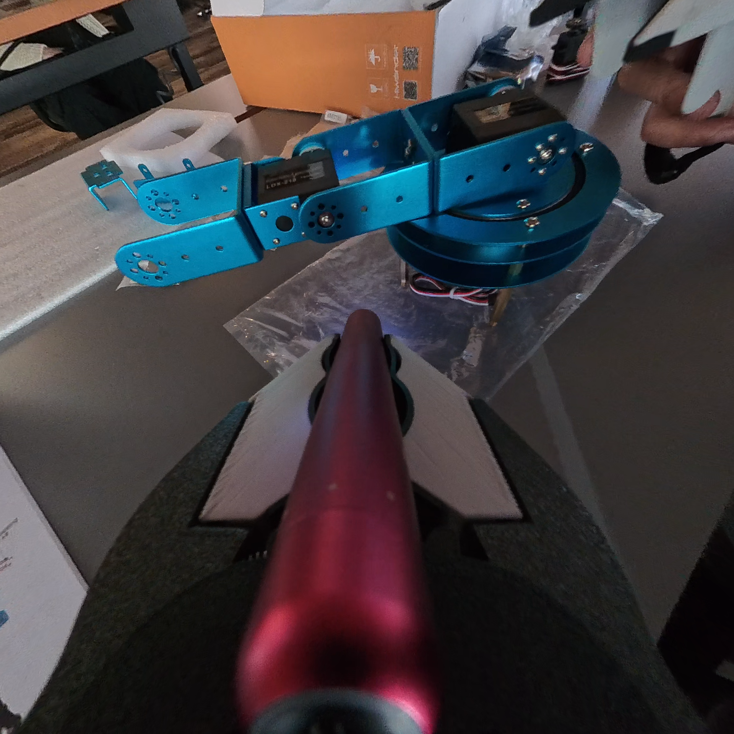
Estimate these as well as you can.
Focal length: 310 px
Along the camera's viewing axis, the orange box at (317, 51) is 34 cm out.
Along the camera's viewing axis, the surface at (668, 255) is 22 cm out.
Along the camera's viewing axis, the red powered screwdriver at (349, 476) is 5 cm out.
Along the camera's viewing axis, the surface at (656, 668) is 4 cm out.
